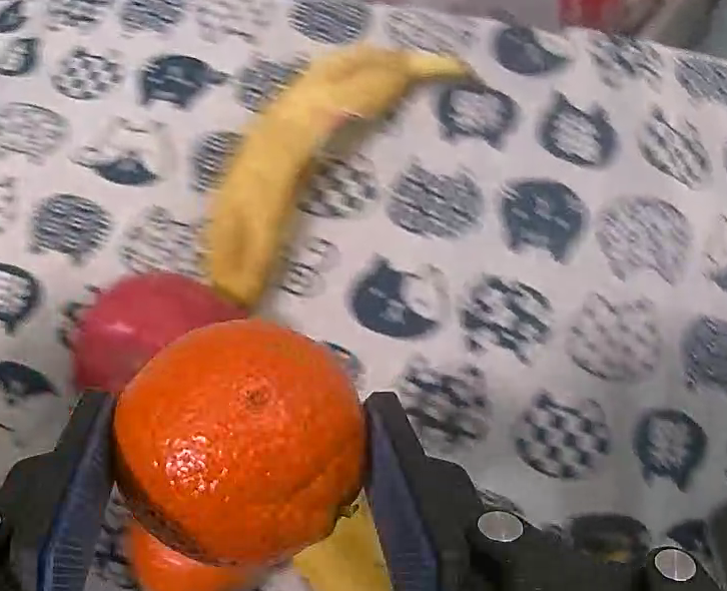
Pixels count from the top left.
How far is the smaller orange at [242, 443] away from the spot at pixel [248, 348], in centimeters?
Somewhere around 1.9 cm.
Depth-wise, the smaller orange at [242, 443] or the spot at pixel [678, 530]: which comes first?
The smaller orange at [242, 443] is closer to the camera.
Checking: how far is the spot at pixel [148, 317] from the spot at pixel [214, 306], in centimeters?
The distance is about 2.4 cm.
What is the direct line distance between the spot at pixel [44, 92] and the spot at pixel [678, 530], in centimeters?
Straight line: 37.7 cm.
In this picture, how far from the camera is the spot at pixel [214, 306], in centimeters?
Depth: 21.2 cm.
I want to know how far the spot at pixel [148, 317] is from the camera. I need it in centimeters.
I'd say 19.9 cm.
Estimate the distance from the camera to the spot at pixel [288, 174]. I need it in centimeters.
Roughly 25.2 cm from the viewpoint.
